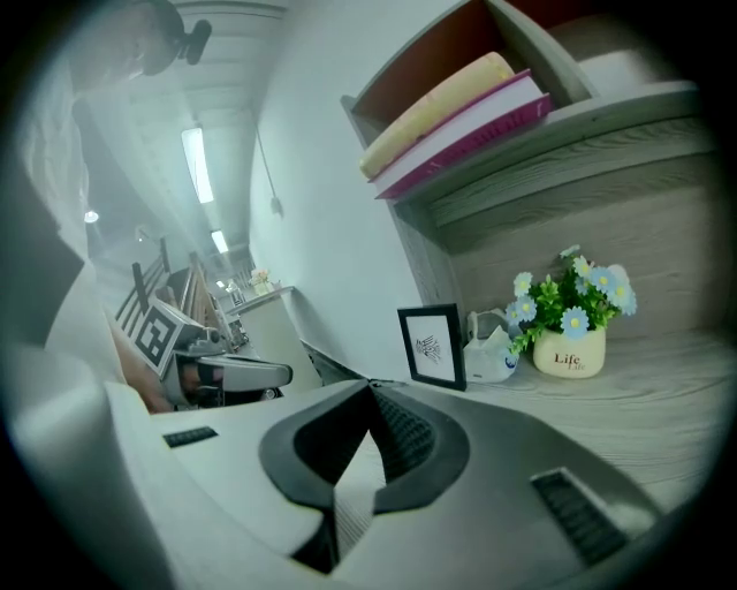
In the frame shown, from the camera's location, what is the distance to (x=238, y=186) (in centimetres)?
189.7

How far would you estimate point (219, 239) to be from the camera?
2942 mm

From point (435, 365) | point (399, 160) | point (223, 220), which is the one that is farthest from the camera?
point (223, 220)

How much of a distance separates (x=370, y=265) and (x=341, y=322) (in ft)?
1.562

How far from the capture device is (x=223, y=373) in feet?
0.474

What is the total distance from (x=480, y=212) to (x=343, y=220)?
19.31 inches

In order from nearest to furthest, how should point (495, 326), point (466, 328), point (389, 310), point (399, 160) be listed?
point (399, 160)
point (495, 326)
point (466, 328)
point (389, 310)

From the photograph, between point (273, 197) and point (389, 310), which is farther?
point (273, 197)

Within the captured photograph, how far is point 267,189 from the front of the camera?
1.261 metres

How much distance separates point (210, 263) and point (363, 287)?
14.228 feet

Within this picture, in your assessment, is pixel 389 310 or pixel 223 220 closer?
pixel 389 310

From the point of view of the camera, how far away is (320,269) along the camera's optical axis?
0.937 metres

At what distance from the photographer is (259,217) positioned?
1.799 metres

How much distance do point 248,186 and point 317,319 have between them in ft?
7.256

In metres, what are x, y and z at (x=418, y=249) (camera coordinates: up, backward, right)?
(0.074, -0.299, 0.090)

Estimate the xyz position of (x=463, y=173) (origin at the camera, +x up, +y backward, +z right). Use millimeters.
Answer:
(171, -206, 139)

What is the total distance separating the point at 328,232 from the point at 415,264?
566 millimetres

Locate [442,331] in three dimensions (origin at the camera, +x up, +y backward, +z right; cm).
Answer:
(-6.7, -27.0, 12.3)

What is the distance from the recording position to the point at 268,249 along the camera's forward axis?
1843 millimetres

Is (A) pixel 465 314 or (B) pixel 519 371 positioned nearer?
(B) pixel 519 371

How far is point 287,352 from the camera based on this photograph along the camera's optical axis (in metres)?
1.084

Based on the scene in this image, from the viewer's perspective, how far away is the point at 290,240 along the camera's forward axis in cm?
115.8

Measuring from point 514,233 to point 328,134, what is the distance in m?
0.703
